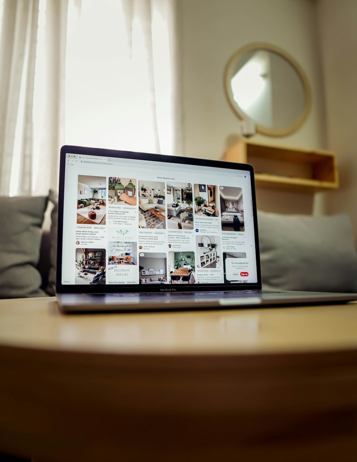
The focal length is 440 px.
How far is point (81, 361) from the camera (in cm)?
46.1
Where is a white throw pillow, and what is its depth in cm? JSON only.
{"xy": [307, 252], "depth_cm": 132.2}
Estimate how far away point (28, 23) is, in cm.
150.3
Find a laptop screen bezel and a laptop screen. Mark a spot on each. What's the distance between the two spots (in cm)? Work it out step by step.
Laptop screen bezel: pixel (152, 159), depth ≈ 84.2 cm
Laptop screen: pixel (154, 222), depth ≈ 81.0 cm
Gap across the image ≈ 12.1 cm
Depth gap = 84.2 - 81.0 = 3.2 cm
Total distance = sqrt(gap across the image^2 + depth gap^2) = sqrt(12.1^2 + 3.2^2) = 12.5 cm
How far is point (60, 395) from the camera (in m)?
0.461
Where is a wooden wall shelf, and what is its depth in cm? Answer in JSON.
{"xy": [287, 166], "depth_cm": 194.9}
